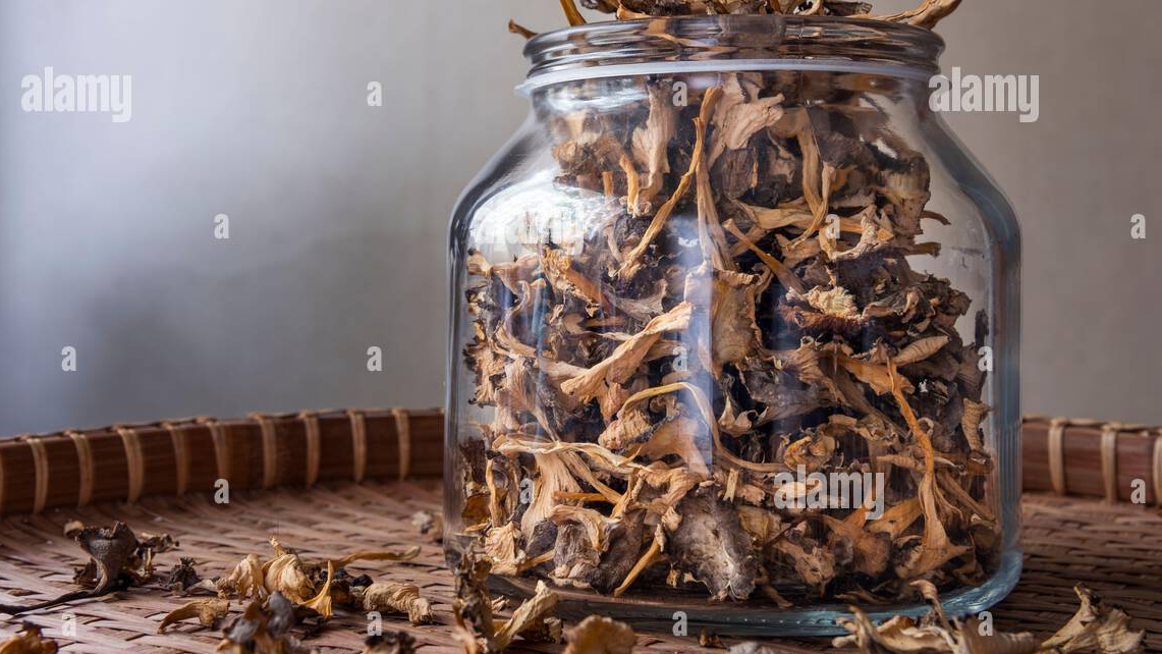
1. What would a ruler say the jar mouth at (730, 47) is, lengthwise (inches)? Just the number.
3.5
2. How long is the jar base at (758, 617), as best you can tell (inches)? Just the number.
4.3
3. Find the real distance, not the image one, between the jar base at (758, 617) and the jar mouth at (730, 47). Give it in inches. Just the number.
4.7
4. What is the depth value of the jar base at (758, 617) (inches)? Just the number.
15.9
